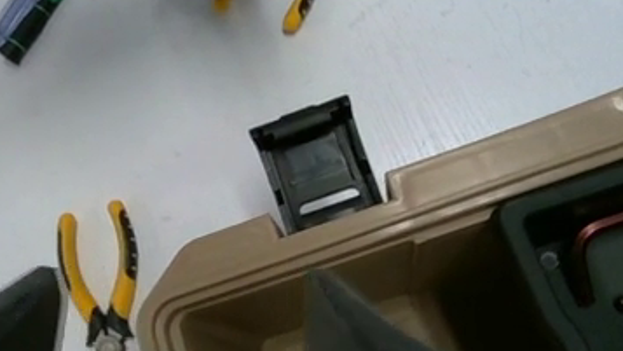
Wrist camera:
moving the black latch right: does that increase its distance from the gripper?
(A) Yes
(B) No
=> (A)
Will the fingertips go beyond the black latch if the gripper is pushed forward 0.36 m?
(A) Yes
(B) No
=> (A)
